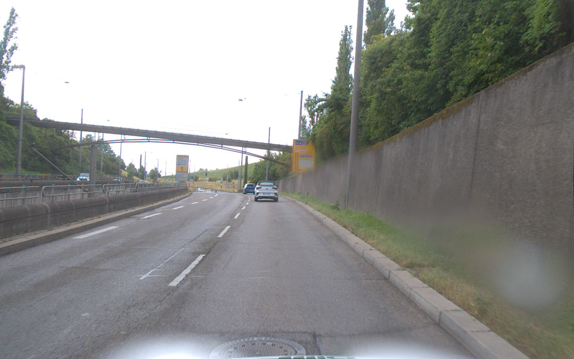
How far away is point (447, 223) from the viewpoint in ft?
31.3

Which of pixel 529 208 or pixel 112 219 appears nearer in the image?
pixel 529 208

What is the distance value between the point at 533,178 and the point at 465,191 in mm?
2309

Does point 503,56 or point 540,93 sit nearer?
point 540,93

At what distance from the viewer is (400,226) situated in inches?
486

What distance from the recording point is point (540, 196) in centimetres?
633

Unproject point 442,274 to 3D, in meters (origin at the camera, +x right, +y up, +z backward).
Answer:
(2.08, -1.29, -6.68)

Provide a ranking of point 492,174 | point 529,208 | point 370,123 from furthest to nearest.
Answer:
point 370,123 → point 492,174 → point 529,208

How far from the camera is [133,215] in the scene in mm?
18994

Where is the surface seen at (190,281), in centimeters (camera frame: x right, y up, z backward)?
(-153, -150, -729)

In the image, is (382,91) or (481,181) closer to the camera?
(481,181)

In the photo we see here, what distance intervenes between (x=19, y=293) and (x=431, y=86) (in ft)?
40.7

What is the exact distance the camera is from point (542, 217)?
20.4ft

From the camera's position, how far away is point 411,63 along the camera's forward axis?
16.9m

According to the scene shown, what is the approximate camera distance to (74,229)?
1260 cm

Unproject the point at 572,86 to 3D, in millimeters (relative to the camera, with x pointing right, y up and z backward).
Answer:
(3462, 1053, -5958)

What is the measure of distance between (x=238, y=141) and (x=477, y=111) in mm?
60880

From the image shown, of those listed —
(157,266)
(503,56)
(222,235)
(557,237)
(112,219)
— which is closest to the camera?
(557,237)

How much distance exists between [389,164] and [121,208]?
10.8 metres

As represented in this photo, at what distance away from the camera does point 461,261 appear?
743 centimetres

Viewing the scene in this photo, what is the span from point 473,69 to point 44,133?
2729 inches

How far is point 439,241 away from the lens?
28.9 feet

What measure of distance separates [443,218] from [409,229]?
1976 millimetres
